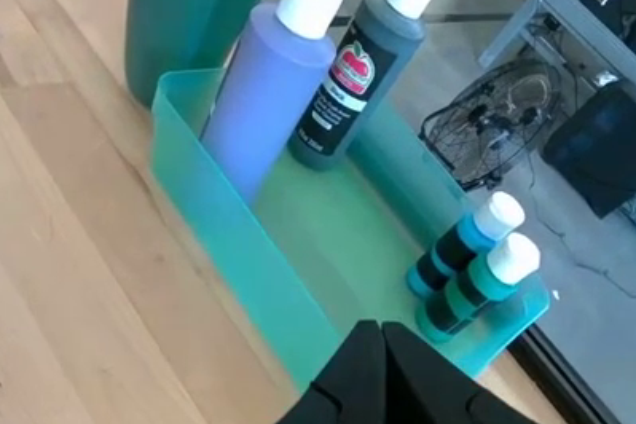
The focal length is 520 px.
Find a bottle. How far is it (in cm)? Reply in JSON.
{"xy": [282, 59], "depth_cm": 26.0}
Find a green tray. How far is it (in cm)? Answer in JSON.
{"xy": [314, 252], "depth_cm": 38.2}
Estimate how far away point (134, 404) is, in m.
0.263
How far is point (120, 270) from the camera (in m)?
0.301
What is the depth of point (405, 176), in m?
0.435
